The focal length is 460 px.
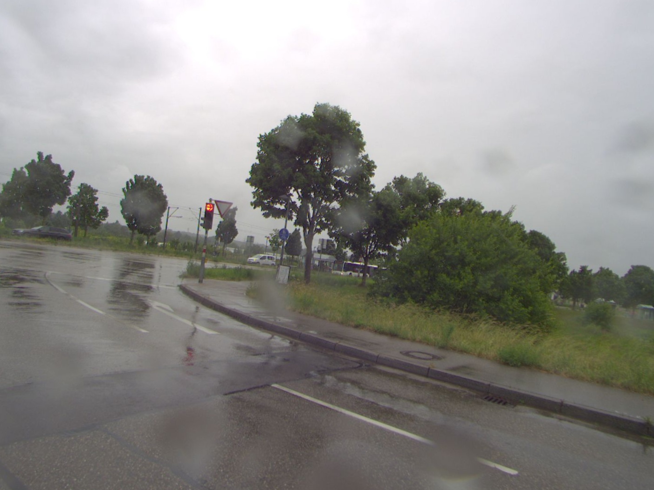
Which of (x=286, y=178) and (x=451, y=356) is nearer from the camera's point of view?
(x=451, y=356)

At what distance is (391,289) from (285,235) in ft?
18.9

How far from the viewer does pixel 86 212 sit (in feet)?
213

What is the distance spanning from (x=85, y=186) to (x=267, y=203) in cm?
4934

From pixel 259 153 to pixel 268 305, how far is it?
46.3 ft

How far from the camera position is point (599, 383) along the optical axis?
822 cm

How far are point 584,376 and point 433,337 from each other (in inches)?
121

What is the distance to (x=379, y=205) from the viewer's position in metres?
31.4

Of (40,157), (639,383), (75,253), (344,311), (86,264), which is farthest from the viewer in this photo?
(40,157)

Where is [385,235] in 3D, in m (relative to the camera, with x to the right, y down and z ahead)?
(4.24, -0.64, 33.86)

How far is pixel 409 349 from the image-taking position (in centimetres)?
930

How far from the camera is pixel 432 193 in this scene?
38.7 m

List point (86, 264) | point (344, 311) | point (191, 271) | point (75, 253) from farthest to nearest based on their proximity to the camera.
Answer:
1. point (75, 253)
2. point (191, 271)
3. point (86, 264)
4. point (344, 311)

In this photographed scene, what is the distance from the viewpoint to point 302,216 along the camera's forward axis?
25.6 m

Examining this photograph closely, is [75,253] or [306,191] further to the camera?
[75,253]

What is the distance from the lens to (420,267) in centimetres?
2088

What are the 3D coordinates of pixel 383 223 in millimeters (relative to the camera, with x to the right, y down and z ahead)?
(3752, -1380, 30915)

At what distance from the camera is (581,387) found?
25.8 ft

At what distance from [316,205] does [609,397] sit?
20.2 meters

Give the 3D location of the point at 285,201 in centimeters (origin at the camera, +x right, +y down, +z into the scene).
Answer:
(-249, -252, 2761)

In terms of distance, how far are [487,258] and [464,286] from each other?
231 cm

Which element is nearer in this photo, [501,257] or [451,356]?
[451,356]

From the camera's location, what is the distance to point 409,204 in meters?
37.8
